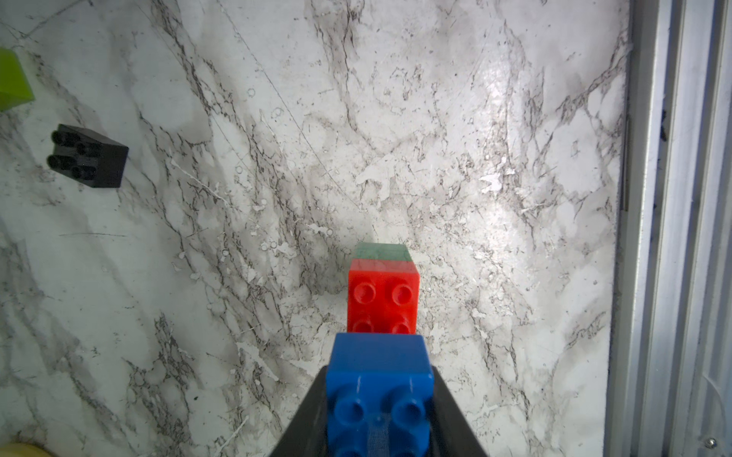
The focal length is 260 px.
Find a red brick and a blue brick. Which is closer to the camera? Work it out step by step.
Red brick: pixel (384, 294), depth ~ 10.7 cm
Blue brick: pixel (378, 399), depth ~ 7.1 cm
Depths: 7.1 < 10.7
Closer to the camera: blue brick
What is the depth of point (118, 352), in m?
0.211
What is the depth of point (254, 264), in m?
0.202
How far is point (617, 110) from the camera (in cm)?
19.0
